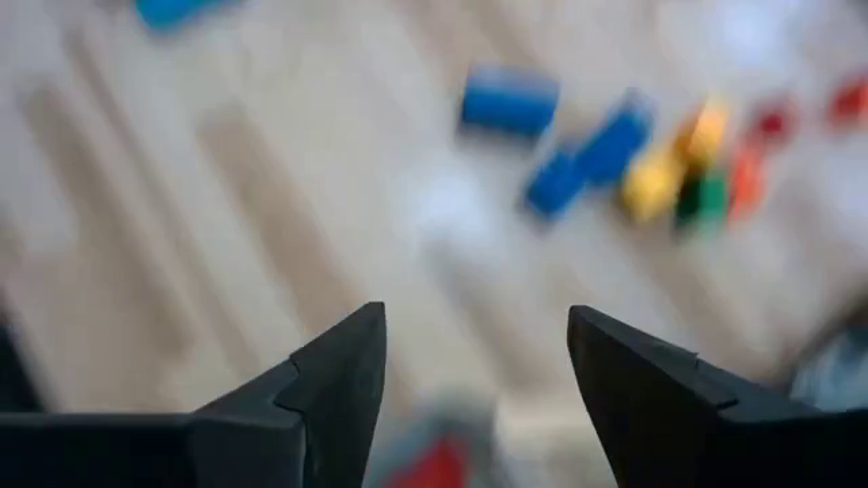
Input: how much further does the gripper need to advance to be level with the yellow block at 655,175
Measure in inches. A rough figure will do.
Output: about 9 inches
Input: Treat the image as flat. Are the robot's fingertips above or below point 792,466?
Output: above
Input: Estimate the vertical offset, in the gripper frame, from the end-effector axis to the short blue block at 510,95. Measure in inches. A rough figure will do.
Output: up by 2 inches
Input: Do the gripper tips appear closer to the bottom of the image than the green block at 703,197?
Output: yes
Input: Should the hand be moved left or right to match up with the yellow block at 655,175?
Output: right
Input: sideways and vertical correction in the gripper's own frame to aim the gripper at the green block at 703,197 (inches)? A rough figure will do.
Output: right by 7 inches; down by 1 inch
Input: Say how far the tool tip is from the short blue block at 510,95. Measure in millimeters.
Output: about 239 millimeters
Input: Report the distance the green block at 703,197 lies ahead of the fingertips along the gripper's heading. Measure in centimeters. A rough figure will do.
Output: about 22 centimeters
